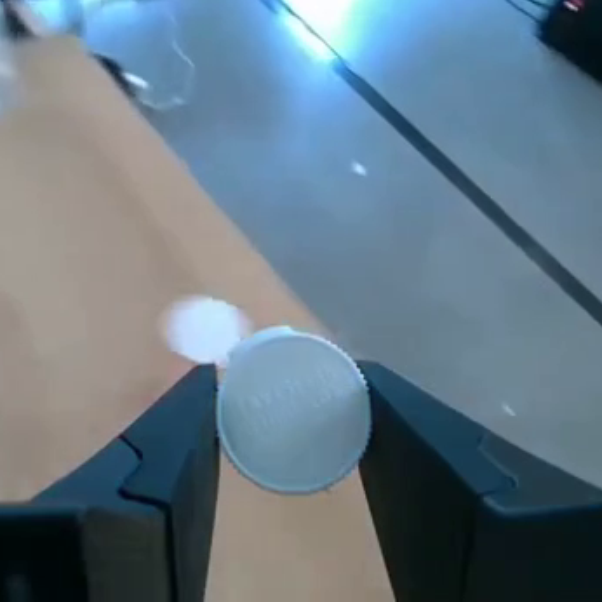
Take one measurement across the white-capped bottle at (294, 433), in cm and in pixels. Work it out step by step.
True size ≈ 2.6 cm
Edge pixels: (294, 329), (294, 493)
Apparent size = 493 − 329 = 164 px
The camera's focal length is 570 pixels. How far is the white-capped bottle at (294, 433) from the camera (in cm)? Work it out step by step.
Depth = focal length × true size / apparent size = 570 × 2.6 / 164 = 9.0 cm
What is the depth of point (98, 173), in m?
0.315
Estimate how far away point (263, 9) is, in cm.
219.8
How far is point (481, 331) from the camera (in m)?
1.525
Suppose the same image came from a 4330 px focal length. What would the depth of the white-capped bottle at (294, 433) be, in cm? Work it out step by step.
Depth = focal length × true size / apparent size = 4330 × 2.6 / 164 = 68.6 cm
